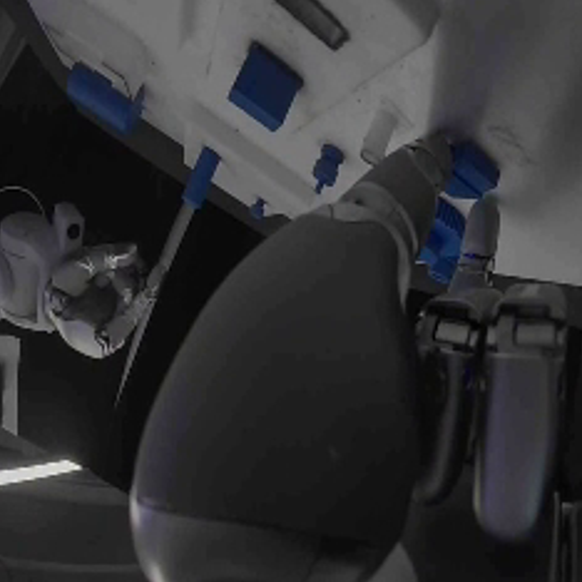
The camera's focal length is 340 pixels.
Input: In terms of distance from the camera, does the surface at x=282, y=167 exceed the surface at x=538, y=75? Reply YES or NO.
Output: YES.
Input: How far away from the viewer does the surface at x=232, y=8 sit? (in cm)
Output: About 10.0 centimetres.
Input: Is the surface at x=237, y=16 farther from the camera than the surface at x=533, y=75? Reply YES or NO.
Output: YES.
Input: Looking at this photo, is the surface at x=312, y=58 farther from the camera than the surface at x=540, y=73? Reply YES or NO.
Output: YES.
